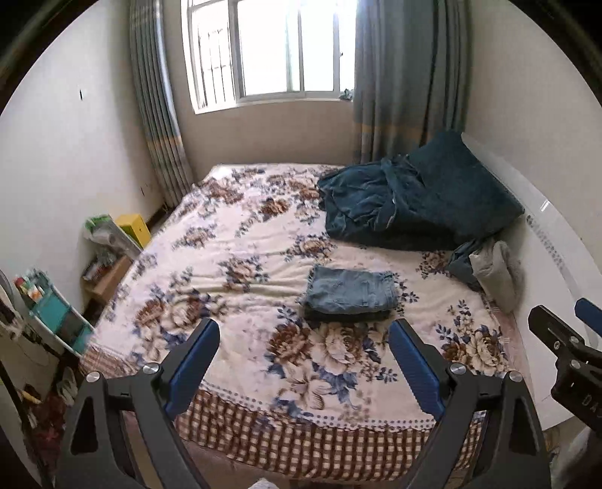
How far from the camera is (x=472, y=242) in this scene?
2.701 ft

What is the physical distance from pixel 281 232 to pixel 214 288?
0.408 meters

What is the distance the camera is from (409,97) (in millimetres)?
1210

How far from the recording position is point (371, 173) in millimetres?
1139

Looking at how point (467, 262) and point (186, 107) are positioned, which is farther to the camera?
point (186, 107)

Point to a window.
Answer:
(271,49)

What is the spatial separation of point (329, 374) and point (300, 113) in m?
1.667

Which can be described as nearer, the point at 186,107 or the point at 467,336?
the point at 467,336

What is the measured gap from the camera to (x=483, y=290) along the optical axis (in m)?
0.771

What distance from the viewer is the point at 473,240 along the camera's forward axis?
2.692 ft

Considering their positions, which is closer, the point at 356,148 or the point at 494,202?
the point at 494,202

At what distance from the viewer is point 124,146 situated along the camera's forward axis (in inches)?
54.67

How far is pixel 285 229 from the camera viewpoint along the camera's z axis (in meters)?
1.072

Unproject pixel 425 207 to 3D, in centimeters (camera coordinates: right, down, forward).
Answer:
(55.8, -21.9, 92.3)

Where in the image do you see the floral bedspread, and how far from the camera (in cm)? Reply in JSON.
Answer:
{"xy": [241, 263], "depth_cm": 92.1}

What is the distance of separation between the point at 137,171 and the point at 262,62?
1.461 m

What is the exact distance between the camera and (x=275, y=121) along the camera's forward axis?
1.555 metres

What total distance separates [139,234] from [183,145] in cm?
91.7

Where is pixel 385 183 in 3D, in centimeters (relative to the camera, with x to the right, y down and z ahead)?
(41.9, -36.1, 106.3)
